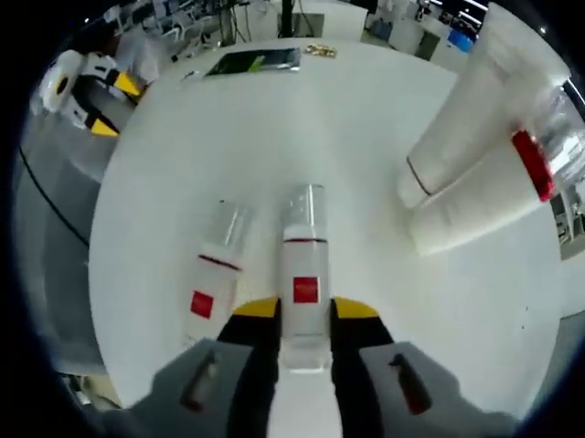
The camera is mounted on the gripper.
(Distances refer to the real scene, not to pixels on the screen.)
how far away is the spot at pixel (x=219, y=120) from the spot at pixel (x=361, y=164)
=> About 16.3 cm.
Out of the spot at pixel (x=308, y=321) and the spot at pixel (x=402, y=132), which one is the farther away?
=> The spot at pixel (x=402, y=132) is further away.
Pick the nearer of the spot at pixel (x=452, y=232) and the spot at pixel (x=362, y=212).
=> The spot at pixel (x=452, y=232), by the look of it.
